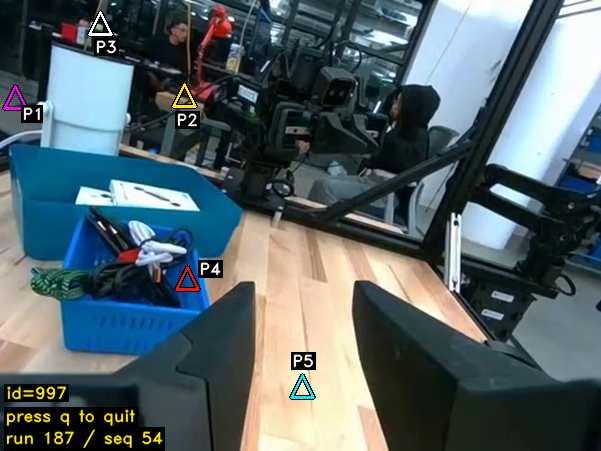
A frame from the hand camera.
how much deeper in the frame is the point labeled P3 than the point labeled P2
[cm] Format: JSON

{"answer_cm": 179.0}

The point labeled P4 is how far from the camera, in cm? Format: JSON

{"answer_cm": 38.4}

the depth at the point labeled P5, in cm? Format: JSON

{"answer_cm": 35.8}

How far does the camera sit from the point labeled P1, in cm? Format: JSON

{"answer_cm": 390.7}

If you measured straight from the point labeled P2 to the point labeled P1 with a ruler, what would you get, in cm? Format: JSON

{"answer_cm": 301.4}

